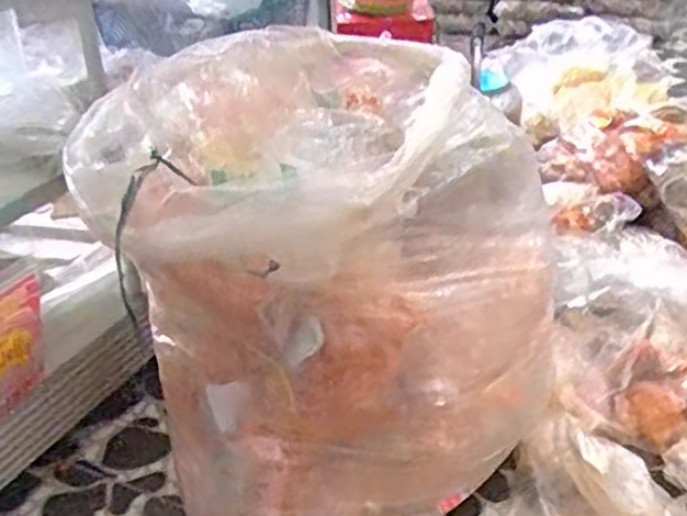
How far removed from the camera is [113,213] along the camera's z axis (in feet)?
2.174

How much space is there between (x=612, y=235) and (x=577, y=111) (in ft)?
1.064

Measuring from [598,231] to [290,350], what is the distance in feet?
2.472

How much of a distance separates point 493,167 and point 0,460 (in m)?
0.654

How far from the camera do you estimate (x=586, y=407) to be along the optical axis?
980 millimetres

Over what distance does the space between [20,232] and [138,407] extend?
1.102ft

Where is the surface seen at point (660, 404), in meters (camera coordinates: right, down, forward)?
(0.414, 0.192, 1.009)

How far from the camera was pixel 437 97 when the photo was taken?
0.687 metres

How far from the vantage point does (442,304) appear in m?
0.703

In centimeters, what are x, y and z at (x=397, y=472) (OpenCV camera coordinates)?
(5.6, 22.3, 79.1)

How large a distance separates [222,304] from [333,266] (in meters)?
0.124

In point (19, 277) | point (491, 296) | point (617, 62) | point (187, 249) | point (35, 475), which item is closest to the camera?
point (187, 249)

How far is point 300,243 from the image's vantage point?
0.647 m

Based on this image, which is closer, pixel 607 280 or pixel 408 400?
pixel 408 400

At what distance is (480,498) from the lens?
93.9cm

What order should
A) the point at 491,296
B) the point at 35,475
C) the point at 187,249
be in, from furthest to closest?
the point at 35,475 → the point at 491,296 → the point at 187,249

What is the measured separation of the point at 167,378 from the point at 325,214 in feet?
1.118

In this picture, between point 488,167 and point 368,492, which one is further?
point 368,492

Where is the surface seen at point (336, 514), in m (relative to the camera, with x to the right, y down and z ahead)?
(-0.008, 0.270, 0.799)

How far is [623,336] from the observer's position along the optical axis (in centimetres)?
95.1

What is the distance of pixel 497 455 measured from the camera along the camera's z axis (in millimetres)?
819

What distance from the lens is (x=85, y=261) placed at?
1146mm
